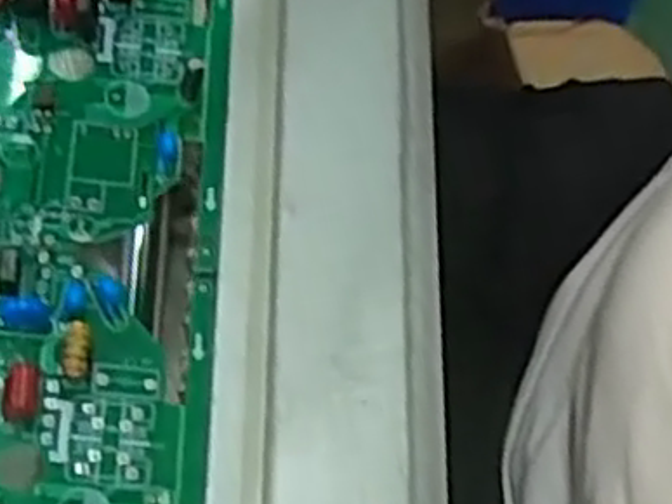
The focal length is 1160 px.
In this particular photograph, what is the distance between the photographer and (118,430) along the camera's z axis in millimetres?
231

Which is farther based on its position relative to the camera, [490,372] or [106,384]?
[490,372]

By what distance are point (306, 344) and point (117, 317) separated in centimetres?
4.1

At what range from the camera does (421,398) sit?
234 mm

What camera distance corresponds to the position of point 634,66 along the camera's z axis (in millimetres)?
1141

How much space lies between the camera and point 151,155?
262mm

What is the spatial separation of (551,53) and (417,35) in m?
0.858

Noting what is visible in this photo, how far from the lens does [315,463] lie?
0.743 feet

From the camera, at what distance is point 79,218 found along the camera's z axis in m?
0.250

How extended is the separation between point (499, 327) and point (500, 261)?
0.105ft

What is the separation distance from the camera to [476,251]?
0.446 m

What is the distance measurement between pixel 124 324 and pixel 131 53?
71 mm

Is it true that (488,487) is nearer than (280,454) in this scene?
No

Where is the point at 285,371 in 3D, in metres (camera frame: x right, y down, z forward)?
(-0.010, 0.024, 0.235)

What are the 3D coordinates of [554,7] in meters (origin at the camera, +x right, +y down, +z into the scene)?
(0.201, -0.225, 1.121)

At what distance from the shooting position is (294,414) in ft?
0.756

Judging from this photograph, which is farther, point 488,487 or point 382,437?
point 488,487

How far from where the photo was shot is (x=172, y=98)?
0.894 feet

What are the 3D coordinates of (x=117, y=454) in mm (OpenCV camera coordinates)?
(-44, 41, 229)

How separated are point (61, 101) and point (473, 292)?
0.682 feet

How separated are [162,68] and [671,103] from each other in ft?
1.010
